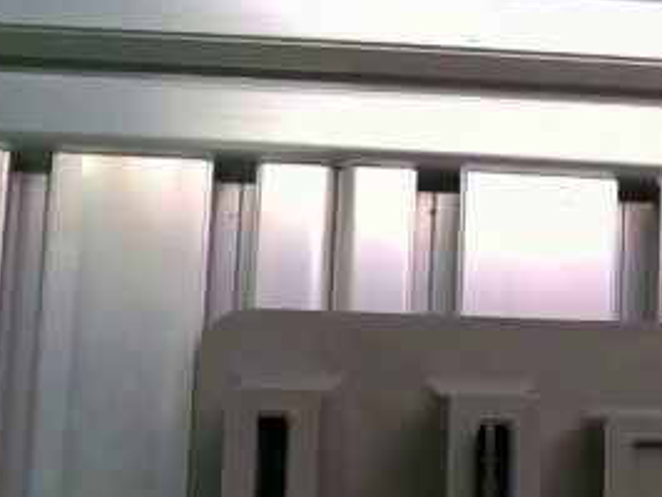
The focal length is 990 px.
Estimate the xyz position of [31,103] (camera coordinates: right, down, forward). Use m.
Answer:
(-0.056, -0.027, 0.193)

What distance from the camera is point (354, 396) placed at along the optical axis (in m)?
0.179

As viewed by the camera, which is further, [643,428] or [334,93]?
[334,93]

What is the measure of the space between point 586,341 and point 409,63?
0.063m

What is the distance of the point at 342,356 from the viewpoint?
0.180 metres

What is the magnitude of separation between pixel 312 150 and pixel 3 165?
58 millimetres

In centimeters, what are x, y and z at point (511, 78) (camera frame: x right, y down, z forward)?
(3.5, -3.3, 19.4)

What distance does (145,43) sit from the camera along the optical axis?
0.194 m

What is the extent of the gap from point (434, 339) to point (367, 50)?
0.187 feet

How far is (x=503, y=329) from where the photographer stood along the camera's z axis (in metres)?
0.180

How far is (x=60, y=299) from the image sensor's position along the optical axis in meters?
0.188

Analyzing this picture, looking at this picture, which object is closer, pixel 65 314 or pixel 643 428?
pixel 643 428

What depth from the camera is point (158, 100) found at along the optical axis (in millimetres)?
193

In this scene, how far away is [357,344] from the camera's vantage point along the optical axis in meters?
0.180

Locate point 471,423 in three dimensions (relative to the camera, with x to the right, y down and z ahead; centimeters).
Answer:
(2.3, 2.9, 15.8)

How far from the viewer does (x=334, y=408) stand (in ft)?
0.587

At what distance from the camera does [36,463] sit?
7.25 inches

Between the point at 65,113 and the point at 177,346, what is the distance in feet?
0.162

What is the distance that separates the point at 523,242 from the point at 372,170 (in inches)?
1.27

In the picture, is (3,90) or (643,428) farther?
(3,90)

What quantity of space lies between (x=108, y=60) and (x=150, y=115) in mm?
14
